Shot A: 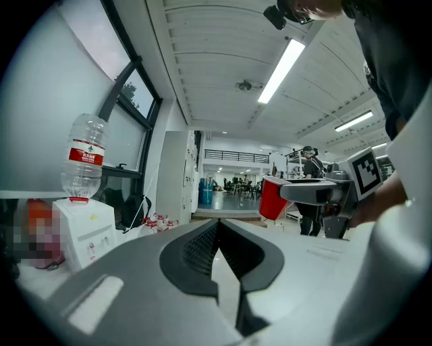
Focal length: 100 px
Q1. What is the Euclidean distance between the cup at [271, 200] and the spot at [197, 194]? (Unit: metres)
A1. 2.49 metres.

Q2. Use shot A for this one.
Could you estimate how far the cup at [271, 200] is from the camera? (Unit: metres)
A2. 0.17 metres.

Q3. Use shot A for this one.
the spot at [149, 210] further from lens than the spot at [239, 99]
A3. No.

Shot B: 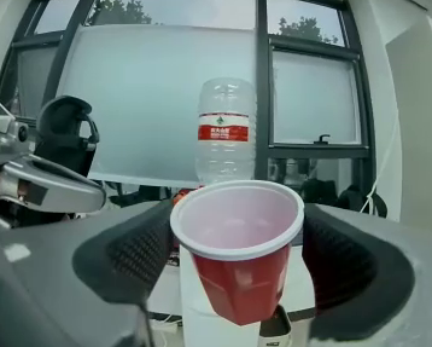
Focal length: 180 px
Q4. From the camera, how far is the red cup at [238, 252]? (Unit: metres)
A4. 0.07 metres.

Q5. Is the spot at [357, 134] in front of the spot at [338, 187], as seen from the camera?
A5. Yes.

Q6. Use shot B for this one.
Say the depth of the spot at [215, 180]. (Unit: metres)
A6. 0.65 metres.

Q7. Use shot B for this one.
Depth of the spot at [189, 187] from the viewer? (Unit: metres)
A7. 1.25 metres.

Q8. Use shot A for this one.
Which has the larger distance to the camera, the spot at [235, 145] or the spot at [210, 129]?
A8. The spot at [235, 145].

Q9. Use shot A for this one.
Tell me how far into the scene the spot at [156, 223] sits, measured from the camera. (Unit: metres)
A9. 0.95 metres.

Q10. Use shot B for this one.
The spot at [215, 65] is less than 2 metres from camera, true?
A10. Yes.

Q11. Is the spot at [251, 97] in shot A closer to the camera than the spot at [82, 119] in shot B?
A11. No.

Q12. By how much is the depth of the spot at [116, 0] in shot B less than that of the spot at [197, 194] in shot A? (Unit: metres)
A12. 1.45 metres.

